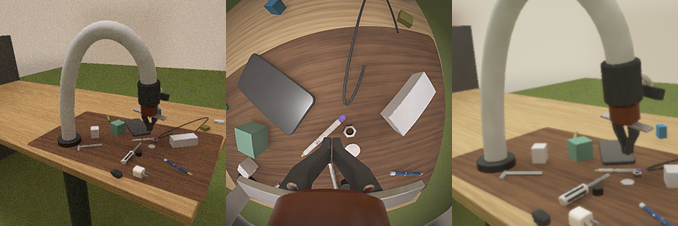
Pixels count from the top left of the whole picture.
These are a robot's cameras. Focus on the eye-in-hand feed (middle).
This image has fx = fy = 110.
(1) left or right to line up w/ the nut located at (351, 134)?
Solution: right
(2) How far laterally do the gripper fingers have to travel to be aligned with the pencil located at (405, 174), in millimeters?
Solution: 146 millimeters right
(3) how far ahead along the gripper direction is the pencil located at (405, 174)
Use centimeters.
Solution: approx. 1.8 centimeters
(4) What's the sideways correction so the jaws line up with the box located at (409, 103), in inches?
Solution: 3.8 inches right
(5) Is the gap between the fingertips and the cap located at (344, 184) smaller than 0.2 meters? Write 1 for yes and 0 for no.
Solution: 1
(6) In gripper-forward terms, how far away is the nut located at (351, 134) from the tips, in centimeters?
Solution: approx. 3.9 centimeters
